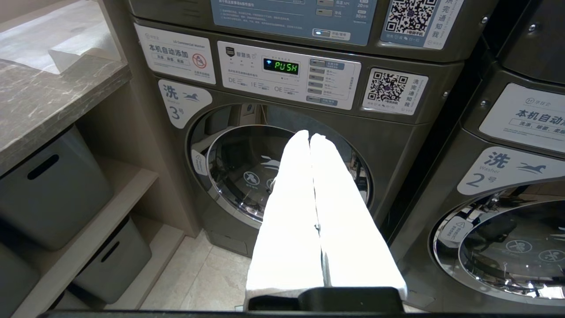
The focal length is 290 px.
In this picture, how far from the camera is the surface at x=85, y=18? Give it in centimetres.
That's 85 cm.
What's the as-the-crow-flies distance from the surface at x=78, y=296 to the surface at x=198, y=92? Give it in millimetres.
Somewhere around 869 mm.
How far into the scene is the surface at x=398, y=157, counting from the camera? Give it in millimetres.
656 mm.
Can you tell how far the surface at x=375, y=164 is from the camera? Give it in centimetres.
The camera is 68 cm from the surface at x=375, y=164.
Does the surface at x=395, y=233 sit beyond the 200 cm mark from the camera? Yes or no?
No.
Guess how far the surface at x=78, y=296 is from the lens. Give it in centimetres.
Its depth is about 99 cm.
